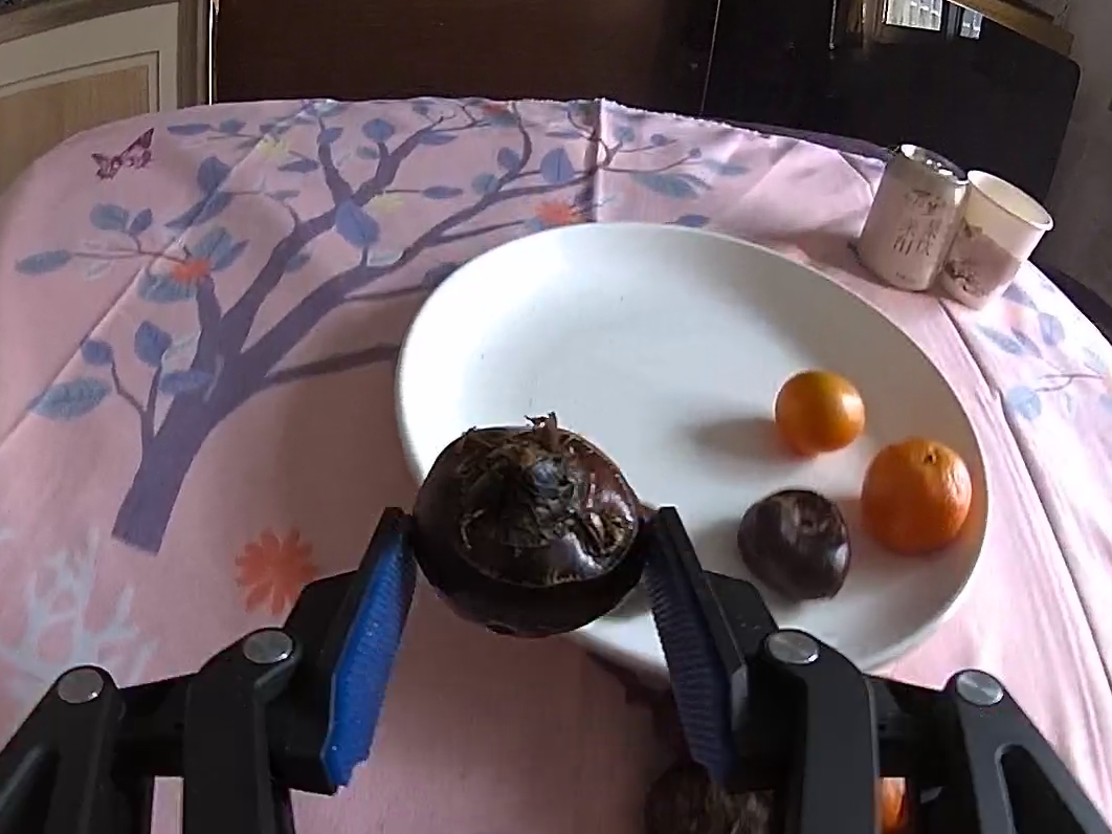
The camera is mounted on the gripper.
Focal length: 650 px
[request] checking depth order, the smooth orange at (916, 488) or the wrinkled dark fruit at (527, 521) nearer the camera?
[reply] The wrinkled dark fruit, it seems.
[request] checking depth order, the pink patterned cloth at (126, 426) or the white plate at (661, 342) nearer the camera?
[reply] The pink patterned cloth, it seems.
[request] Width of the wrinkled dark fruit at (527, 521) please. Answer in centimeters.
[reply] roughly 4 cm
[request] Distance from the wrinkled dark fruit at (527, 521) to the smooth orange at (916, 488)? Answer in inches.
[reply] My estimate is 7 in.
